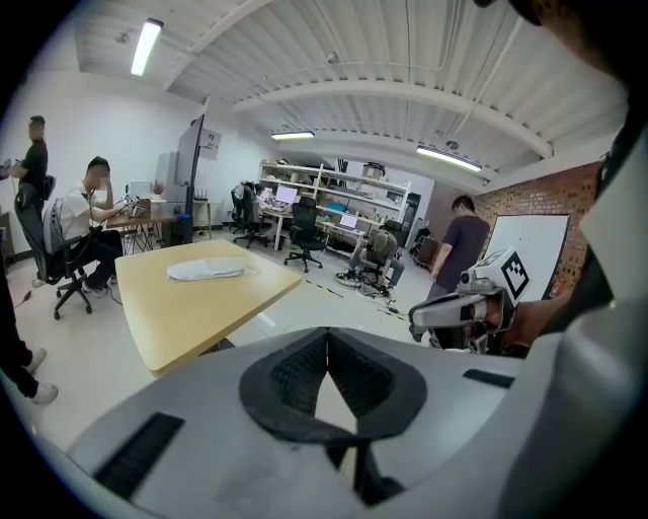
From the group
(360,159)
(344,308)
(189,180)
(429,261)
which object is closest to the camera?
(189,180)

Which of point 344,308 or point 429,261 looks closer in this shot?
point 344,308

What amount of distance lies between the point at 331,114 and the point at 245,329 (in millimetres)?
3764

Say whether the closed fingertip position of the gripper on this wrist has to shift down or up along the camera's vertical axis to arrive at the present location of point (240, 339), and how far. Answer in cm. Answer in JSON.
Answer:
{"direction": "down", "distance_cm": 61.3}

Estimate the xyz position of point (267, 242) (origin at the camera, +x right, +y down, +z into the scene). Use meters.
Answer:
(-1.248, -0.248, 3.180)

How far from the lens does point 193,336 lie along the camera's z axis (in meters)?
0.260

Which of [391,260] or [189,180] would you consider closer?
[189,180]

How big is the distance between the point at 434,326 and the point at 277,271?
2.070 ft

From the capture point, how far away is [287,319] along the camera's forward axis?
139.1cm

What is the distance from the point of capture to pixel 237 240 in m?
2.937

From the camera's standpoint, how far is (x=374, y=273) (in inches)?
116.72

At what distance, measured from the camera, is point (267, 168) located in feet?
13.293

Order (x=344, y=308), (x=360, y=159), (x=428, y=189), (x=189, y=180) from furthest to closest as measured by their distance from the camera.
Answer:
(x=428, y=189), (x=360, y=159), (x=344, y=308), (x=189, y=180)

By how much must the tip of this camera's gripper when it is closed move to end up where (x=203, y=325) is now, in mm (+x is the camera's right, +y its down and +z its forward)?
(-309, 123, 186)

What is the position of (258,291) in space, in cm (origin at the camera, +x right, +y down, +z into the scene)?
(-23.5, 13.1, 50.4)

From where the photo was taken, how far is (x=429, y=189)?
6.101 metres

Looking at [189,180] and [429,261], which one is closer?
[189,180]

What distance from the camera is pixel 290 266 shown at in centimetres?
251.5

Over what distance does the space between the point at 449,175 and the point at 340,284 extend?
3.294 meters

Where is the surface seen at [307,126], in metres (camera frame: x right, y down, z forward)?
(-0.452, -3.171, 3.122)

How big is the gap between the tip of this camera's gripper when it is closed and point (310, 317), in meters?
1.535

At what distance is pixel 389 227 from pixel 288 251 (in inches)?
83.32

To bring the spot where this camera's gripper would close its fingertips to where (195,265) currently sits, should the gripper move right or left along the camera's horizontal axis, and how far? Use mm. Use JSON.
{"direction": "left", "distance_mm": 487}

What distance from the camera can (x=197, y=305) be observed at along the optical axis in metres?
0.347

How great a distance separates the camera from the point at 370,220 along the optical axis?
3.131m

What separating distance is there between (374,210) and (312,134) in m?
2.319

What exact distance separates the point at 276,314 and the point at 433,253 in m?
5.659
